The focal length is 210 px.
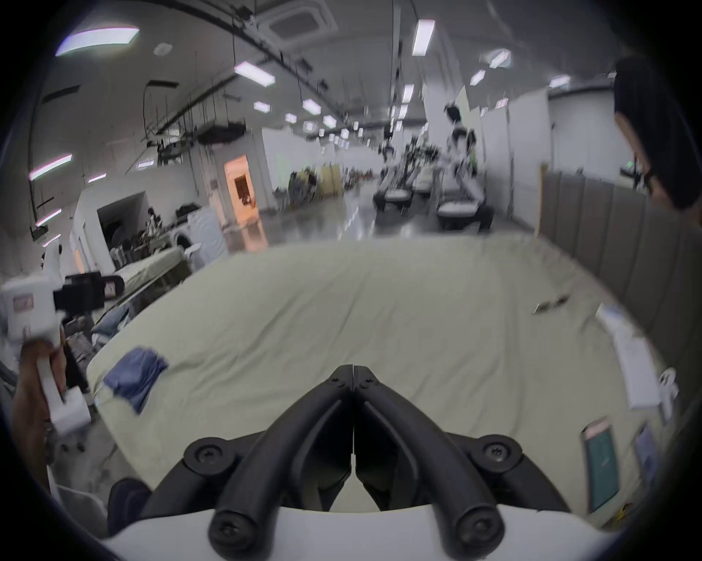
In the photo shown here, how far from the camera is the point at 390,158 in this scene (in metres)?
3.253

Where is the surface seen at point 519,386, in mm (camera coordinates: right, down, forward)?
(291, 182, 251)

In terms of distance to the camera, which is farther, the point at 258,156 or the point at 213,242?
the point at 258,156

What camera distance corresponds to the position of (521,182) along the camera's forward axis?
2.075m

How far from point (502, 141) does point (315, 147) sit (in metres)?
6.728

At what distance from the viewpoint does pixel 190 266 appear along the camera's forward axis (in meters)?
1.769

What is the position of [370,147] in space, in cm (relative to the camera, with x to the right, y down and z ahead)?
(74.3, -498.3, 670.9)

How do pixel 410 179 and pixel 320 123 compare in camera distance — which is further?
pixel 320 123

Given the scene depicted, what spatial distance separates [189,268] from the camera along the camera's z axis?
1757 millimetres

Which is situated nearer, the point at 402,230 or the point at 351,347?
the point at 351,347

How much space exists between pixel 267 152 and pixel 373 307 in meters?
7.680

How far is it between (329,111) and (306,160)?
2182mm

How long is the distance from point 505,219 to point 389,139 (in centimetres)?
242.7

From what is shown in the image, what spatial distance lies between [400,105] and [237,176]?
666.1 cm

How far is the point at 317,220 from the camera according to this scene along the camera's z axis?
437.4 centimetres

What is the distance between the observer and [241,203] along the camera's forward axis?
691.6 centimetres

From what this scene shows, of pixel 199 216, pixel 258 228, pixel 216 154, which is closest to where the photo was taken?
pixel 199 216

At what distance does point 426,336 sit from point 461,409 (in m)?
0.176

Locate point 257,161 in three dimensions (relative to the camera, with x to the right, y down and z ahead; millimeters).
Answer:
(-3265, -4190, 6079)

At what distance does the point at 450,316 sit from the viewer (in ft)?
1.471

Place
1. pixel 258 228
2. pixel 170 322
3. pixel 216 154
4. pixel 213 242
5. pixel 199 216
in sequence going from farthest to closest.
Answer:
pixel 216 154, pixel 258 228, pixel 213 242, pixel 199 216, pixel 170 322

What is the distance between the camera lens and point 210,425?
0.259 meters

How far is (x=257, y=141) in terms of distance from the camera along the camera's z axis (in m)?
5.683
